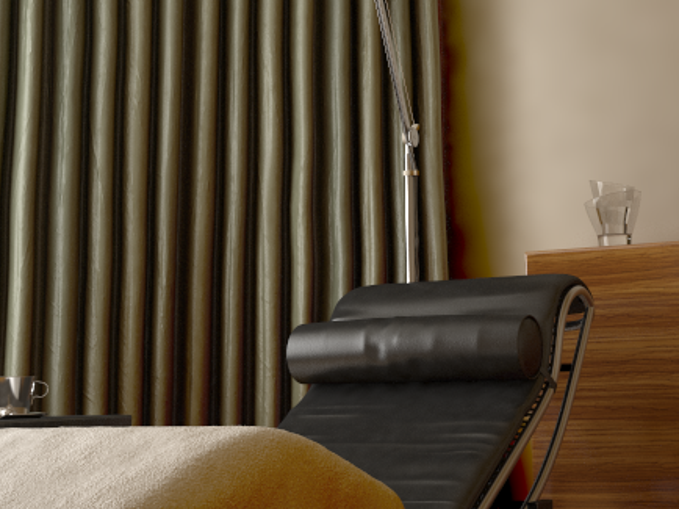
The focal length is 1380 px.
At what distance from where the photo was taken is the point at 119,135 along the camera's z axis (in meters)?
3.91

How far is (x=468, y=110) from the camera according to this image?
13.9 feet

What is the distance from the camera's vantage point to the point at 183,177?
3.97 metres

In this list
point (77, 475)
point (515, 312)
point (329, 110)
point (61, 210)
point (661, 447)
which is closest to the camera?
point (77, 475)

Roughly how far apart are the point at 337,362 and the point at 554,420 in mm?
795

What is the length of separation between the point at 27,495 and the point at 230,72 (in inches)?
87.6

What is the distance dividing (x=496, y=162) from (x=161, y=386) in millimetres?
1186

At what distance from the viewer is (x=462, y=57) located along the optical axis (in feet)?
14.0

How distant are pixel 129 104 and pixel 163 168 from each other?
202 millimetres

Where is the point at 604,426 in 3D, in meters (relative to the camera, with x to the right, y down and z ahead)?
(0.66, 0.42, 3.49)

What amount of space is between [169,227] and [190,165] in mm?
201

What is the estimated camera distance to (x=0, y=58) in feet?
12.3

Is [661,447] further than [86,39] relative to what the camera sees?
No

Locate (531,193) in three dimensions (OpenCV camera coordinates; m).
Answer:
(0.57, -0.18, 4.12)

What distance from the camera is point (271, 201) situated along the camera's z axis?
13.0 feet

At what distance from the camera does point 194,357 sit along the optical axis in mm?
3885

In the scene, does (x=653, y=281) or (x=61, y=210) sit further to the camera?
(x=61, y=210)

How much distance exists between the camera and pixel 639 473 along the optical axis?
3.43 metres

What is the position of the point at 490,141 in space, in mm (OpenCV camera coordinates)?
(460, -342, 4199)

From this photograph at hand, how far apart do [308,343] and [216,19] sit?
1278 millimetres

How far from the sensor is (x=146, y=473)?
1889mm

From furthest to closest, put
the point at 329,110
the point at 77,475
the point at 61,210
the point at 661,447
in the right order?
the point at 329,110
the point at 61,210
the point at 661,447
the point at 77,475
